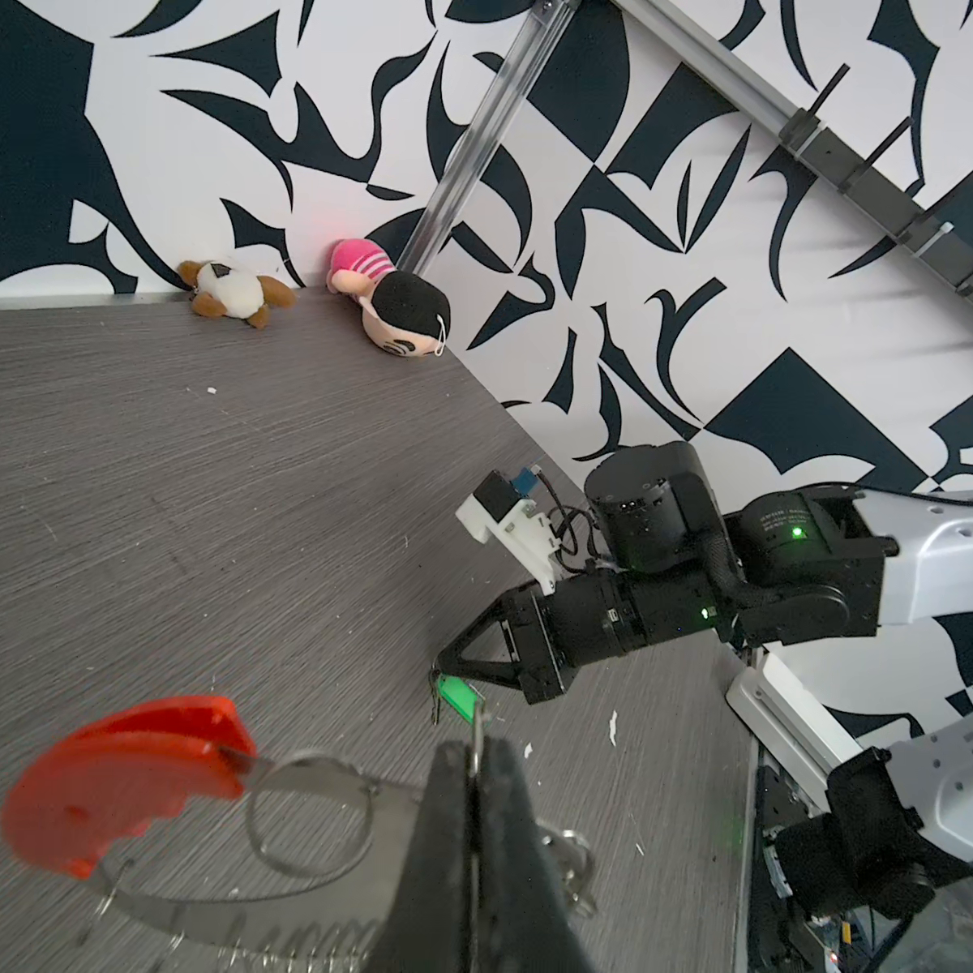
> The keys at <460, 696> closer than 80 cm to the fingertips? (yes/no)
yes
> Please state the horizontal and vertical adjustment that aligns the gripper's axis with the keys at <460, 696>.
left by 0.4 cm, down by 25.0 cm
